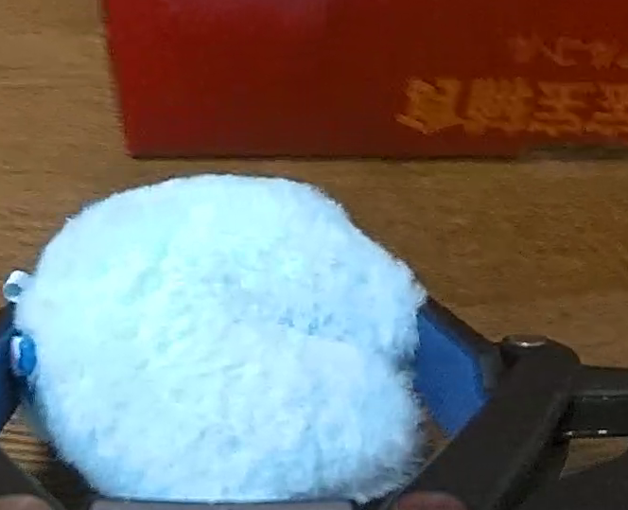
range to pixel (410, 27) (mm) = 188
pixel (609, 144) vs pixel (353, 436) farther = pixel (609, 144)
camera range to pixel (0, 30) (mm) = 275
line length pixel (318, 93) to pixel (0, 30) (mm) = 162
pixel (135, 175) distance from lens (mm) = 216
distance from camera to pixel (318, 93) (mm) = 203
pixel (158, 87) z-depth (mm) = 199
